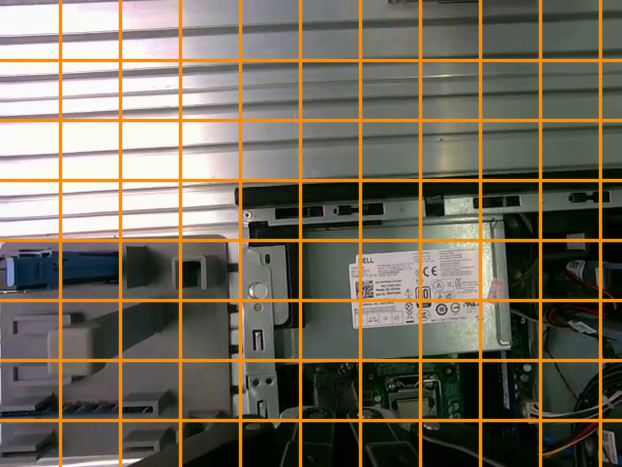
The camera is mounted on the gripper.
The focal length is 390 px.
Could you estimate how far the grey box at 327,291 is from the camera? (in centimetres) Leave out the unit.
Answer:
22.2
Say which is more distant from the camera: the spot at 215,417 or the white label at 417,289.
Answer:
spot at 215,417
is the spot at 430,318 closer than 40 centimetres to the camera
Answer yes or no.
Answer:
Yes.
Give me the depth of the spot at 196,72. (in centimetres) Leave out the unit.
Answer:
38.4
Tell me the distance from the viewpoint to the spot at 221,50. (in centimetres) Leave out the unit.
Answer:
38.4
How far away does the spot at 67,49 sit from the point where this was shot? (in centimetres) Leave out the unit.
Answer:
38.3
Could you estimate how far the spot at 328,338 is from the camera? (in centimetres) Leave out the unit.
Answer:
22.1
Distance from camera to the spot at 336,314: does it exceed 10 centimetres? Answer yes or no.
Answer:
Yes.
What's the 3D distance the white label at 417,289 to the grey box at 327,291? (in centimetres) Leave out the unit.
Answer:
5.2
